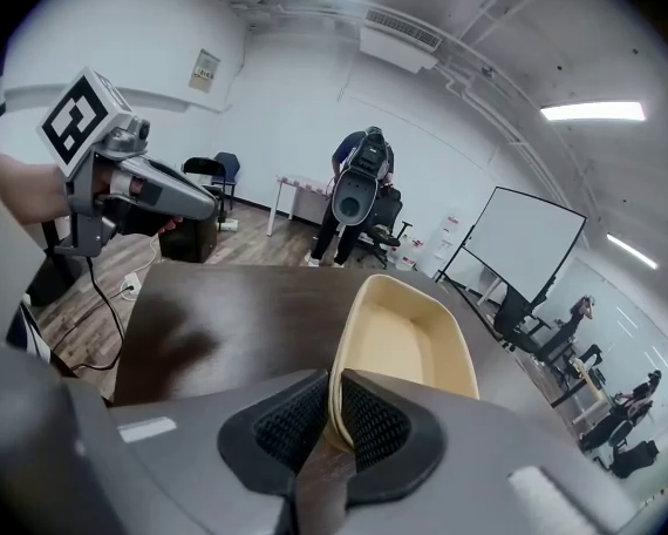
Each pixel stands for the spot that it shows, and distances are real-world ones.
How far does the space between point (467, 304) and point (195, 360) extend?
11.686ft

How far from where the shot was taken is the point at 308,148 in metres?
2.47

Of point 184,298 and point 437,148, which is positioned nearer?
point 184,298

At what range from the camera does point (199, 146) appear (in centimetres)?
214.9

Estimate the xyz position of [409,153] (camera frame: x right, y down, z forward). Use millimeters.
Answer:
(1173, -1805, 2418)

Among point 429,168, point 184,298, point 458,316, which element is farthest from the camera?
point 429,168

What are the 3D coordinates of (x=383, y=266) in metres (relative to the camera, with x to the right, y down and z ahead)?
(0.772, -0.012, 2.695)

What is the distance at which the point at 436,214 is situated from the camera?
2.82 m

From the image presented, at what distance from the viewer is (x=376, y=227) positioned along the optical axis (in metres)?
2.63

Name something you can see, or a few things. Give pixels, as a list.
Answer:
- tray (413, 334)

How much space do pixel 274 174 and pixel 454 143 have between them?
2969 millimetres

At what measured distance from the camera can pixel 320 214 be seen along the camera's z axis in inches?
118.36

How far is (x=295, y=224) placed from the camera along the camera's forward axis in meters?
2.90

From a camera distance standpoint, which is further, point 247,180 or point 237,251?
point 247,180

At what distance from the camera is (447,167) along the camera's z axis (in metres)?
2.45

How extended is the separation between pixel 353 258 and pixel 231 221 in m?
1.72

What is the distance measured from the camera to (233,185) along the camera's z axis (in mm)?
2403

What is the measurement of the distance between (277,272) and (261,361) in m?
0.19
